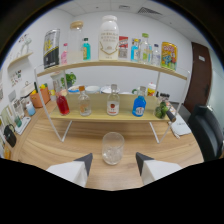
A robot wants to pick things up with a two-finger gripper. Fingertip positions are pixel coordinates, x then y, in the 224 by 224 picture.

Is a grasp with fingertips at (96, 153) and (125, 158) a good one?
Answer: No

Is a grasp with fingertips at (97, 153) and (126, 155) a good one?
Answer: No

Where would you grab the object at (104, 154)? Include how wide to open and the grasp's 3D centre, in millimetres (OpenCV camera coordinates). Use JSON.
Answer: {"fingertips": [[99, 144], [126, 146]], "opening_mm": 82, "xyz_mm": [3, 99, 251]}

